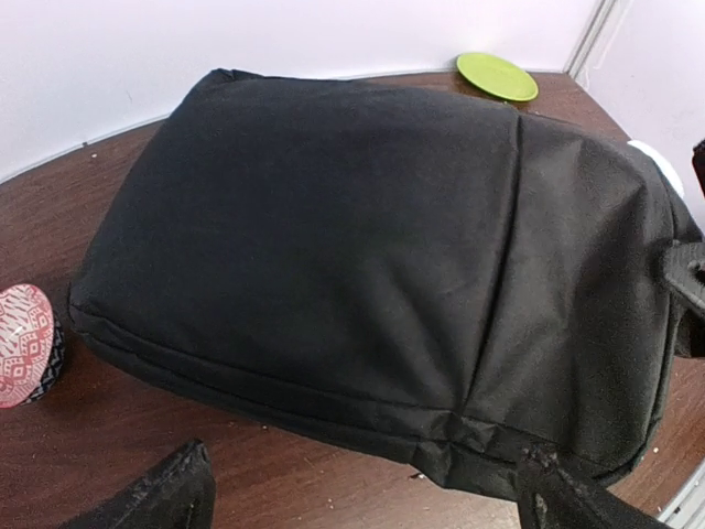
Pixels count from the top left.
What's the distance to the point at (158, 89) from the camera position? Answer: 16.9 inches
How far back from the lens is the point at (72, 356)? Answer: 11.1 inches
Which of the point at (74, 468) or the point at (440, 71) is the shorter distance from the camera? Answer: the point at (74, 468)
